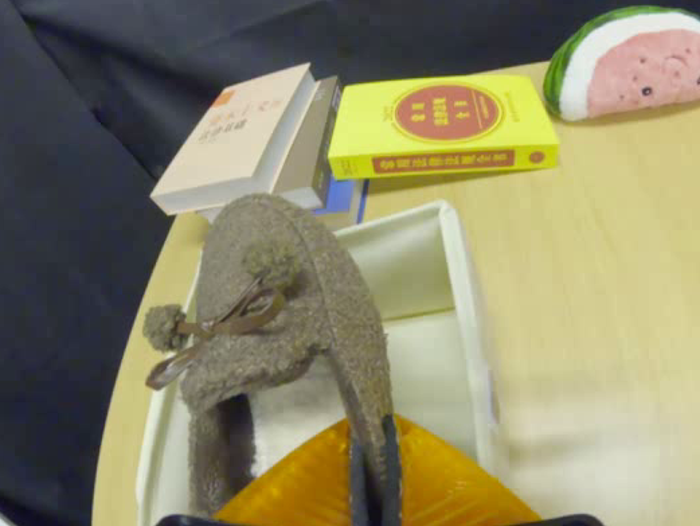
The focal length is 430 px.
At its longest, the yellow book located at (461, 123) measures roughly 264 millimetres.
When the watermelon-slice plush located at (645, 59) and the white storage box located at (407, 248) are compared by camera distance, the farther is the watermelon-slice plush.
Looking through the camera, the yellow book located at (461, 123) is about 499 millimetres away.
